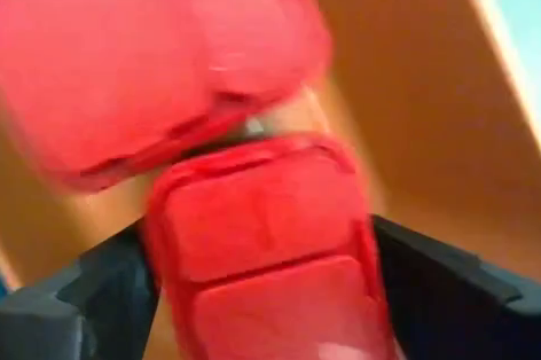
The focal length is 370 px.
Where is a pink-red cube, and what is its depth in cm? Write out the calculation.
Position in the image: (261, 260)
Opposite edges: (162, 287), (374, 243)
Size in the image = sqrt((374 - 162)**2 + (287 - 243)**2) = 217 px
True size ~ 4.4 cm
Depth = focal length * true size / size in the image = 370 * 4.4 / 217 = 7.5 cm
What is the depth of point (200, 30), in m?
0.068
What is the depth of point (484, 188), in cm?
10.4
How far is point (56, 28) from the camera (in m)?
0.067
